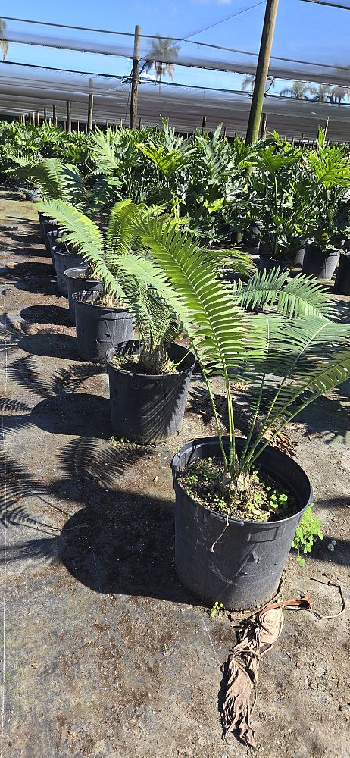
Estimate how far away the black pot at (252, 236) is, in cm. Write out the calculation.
Edge pixels: (254, 225), (254, 248)
True size ≈ 35.8 cm
Apparent size = 248 - 225 = 23 px
Focal length ≈ 500 px
Distance from the camera = focal length * true size / apparent size = 500 * 35.8 / 23 = 778.3 cm
